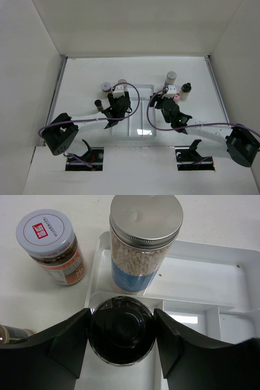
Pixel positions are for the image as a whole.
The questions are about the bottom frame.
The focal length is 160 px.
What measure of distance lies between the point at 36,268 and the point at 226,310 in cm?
31.3

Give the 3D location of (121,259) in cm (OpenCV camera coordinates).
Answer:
(-0.5, -3.3, 15.0)

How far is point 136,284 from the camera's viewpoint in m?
0.189

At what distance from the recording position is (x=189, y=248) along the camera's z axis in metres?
0.262

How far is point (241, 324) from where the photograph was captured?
251 mm

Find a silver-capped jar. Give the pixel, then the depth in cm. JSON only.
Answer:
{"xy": [144, 239], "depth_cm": 11.6}

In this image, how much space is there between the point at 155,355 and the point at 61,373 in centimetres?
16.6

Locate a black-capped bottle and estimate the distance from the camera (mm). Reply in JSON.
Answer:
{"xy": [122, 337], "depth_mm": 114}

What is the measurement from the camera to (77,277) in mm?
243

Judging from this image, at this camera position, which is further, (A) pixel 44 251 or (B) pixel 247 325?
(B) pixel 247 325

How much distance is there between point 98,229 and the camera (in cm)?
29.8

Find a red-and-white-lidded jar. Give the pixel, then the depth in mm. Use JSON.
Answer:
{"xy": [50, 245], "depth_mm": 171}

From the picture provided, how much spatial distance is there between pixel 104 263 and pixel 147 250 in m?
0.156

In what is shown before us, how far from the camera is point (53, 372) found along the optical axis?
7.6 cm

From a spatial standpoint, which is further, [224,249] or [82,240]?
[82,240]

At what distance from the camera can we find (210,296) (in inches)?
10.46

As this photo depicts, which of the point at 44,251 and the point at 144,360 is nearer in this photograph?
the point at 44,251

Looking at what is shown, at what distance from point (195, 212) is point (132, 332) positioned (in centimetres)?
32.6

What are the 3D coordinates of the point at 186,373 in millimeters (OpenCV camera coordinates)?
(26, 35, 69)

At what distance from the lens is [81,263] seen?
0.234m
